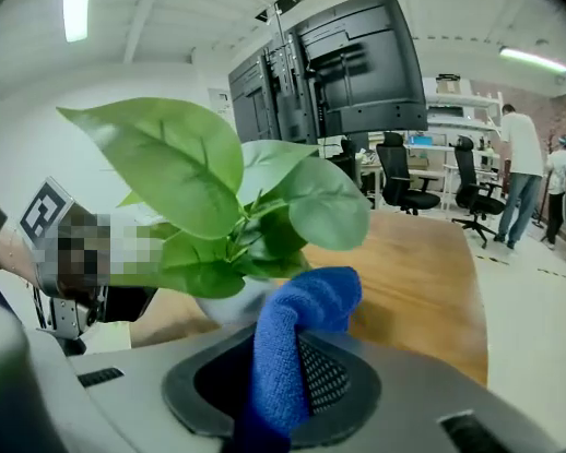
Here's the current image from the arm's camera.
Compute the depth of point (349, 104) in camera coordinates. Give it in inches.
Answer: ~24.2 in
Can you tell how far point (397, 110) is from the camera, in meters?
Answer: ~0.497 m
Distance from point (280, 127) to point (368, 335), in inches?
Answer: ~39.6 in
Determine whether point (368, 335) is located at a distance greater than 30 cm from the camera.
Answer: no
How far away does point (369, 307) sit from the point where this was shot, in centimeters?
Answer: ~16.5 cm
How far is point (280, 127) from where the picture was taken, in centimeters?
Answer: ~87.5 cm
